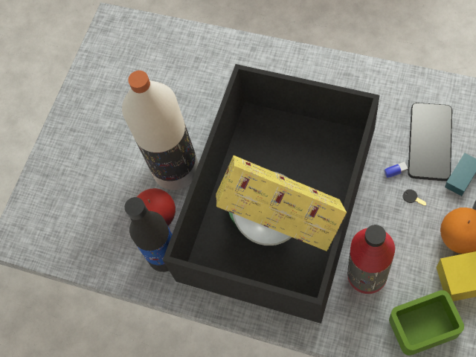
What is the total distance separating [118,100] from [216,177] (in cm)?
27.0

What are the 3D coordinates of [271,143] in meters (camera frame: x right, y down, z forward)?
(0.062, -0.066, 1.356)

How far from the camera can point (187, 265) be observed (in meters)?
1.150

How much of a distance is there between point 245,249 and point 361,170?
0.242 meters

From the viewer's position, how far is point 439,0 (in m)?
2.309

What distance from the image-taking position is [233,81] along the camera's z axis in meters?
1.283

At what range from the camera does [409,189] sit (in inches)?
50.81

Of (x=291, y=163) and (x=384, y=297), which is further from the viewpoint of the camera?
(x=291, y=163)

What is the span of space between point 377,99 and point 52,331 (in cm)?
119.2

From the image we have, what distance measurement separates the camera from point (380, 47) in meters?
2.258

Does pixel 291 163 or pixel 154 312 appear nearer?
pixel 291 163

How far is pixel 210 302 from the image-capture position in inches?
49.03

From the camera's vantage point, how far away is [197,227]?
4.212 feet

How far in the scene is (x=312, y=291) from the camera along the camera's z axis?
1.232 m

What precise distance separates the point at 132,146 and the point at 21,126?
39.72 inches

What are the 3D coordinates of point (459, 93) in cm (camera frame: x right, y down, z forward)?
(41.4, -15.9, 136.3)

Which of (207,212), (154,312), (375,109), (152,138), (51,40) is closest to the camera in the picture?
(152,138)
